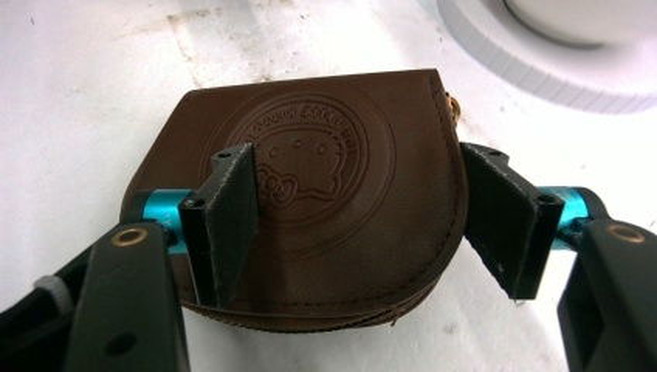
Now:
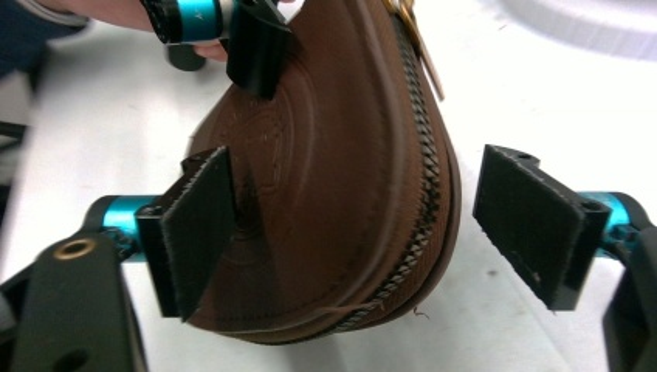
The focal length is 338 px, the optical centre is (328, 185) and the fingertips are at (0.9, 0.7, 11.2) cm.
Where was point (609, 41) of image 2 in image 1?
[517, 73]
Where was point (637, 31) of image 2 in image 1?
[536, 70]
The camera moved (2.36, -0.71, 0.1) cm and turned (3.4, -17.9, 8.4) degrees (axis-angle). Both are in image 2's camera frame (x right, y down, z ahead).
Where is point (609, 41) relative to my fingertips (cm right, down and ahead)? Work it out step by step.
In image 1: (517, 73)
Lens distortion: small
Without the rotation = (517, 73) rotated by (-3.4, 17.9, -8.4) degrees = (659, 27)
Disparity in x = 659 - 609 = 50 px
Pixels from centre = 659 - 328 = 331 px
Depth = (focal length * move right - pixels from centre * move ahead) / disparity = (338 * 2.36 - 331 * 0.1) / 50 = (797.68 - 33.1) / 50 = 764.58 / 50 = 15.3 cm
Right of the camera ≈ 12.9 cm
Down from the camera ≈ -6.6 cm
From the fingertips = (right, down, depth) - fingertips = (12.9, -6.6, 15.3) - (0.9, 0.7, 11.2) = (12.0, -7.3, 4.1) cm
Between the fingers? no
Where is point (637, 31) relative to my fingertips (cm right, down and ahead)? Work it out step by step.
In image 1: (536, 70)
Lens distortion: small
Without the rotation = (536, 70) rotated by (-3.4, 17.9, -8.4) degrees = (688, 17)
Disparity in x = 688 - 637 = 51 px
Pixels from centre = 688 - 328 = 360 px
Depth = (focal length * move right - pixels from centre * move ahead) / disparity = (338 * 2.36 - 360 * 0.1) / 51 = (797.68 - 36) / 51 = 761.68 / 51 = 14.9 cm
Right of the camera = (x - centre x) * depth / focal length = (637 - 328) * 14.9 / 338 = 13.6 cm
Down from the camera = (y - centre y) * depth / focal length = (31 - 185) * 14.9 / 338 = -6.8 cm
From the fingertips = (right, down, depth) - fingertips = (13.6, -6.8, 14.9) - (0.9, 0.7, 11.2) = (12.7, -7.5, 3.7) cm
Between the fingers? no
